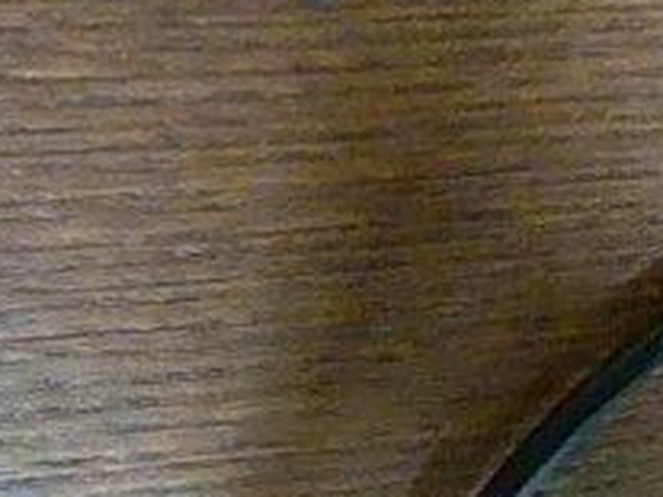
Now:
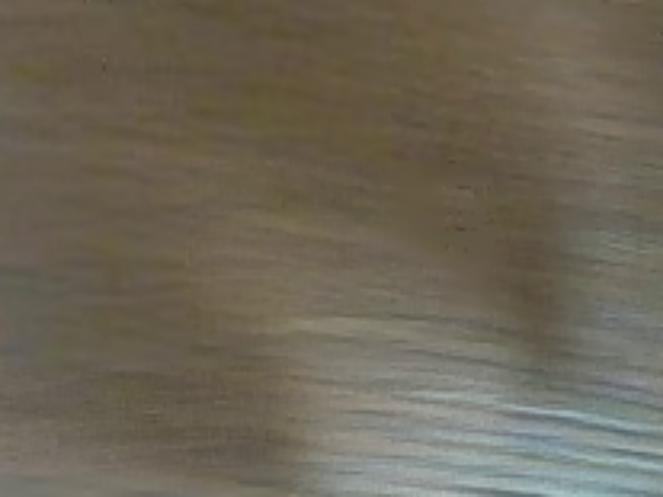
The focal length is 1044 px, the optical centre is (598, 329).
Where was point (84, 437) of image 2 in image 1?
out of view
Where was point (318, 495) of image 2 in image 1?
out of view
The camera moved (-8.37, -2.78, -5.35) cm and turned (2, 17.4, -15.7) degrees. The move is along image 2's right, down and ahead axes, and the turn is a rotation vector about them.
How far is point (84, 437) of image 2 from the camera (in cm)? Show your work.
Same point in image 1: out of view, so can't triangulate
Estimated depth ≈ 9.5 cm
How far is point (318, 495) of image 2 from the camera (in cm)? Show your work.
Same point in image 1: out of view, so can't triangulate
Estimated depth ≈ 10.5 cm
